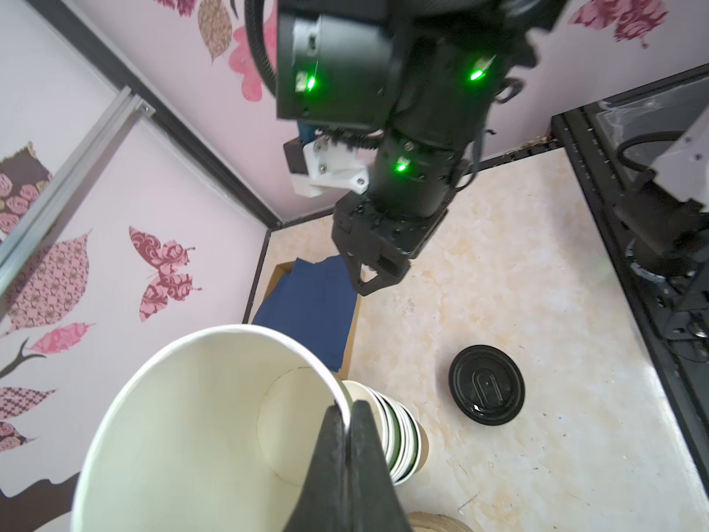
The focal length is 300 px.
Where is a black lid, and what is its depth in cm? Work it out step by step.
Position in the image: (485, 377)
Opposite edges: (457, 404), (516, 365)
Span in pixels = sqrt((516 - 457)**2 + (404 - 365)**2) = 71 px
Actual span ~ 8.8 cm
Distance = focal length * actual span / span in pixels = 300 * 8.8 / 71 = 37.2 cm
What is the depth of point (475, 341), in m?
0.462
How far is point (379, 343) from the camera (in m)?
0.535
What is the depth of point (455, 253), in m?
0.551
